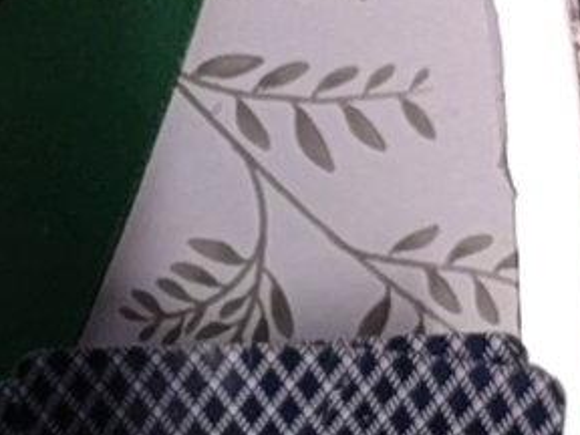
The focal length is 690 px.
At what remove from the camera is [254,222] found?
0.09m

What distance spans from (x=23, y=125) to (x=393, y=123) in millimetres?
48

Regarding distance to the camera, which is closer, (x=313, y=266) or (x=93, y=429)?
(x=93, y=429)

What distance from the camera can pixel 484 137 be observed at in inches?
3.39

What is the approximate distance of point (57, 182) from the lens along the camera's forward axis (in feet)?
0.28

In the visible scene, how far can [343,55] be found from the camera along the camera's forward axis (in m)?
0.09

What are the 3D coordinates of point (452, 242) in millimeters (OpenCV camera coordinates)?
(21, 3, 87)

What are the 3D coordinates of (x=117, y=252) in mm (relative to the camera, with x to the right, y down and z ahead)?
(-22, 4, 87)

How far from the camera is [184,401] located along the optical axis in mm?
65

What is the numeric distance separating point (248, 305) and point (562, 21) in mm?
58

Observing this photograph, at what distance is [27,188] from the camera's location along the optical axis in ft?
0.28

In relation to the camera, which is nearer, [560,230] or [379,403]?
[379,403]

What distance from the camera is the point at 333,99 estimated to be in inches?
3.38

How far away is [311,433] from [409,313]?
0.03 m

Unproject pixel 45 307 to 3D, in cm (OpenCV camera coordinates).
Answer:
(-3.2, 1.2, 8.6)

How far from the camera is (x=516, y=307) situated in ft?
0.29

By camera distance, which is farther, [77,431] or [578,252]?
[578,252]

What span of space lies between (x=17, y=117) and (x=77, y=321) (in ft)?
0.09

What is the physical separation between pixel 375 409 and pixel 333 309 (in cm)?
2.4

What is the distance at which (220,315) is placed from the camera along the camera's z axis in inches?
3.44

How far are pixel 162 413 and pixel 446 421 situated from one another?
0.03 meters
